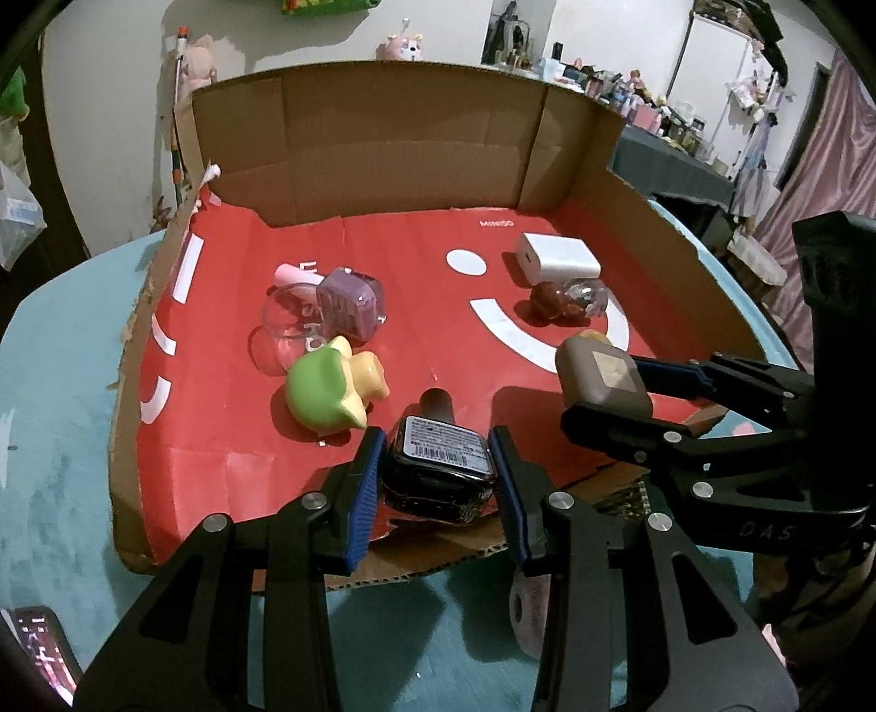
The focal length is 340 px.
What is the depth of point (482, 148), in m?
0.255
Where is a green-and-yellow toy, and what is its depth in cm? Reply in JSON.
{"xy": [329, 392], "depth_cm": 14.1}
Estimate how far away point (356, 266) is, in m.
0.237
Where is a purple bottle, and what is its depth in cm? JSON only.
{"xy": [351, 302], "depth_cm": 17.4}
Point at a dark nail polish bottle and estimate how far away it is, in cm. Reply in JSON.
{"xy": [438, 466], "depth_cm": 9.5}
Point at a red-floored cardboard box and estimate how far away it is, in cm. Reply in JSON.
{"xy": [416, 132], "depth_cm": 22.9}
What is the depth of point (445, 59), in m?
0.945
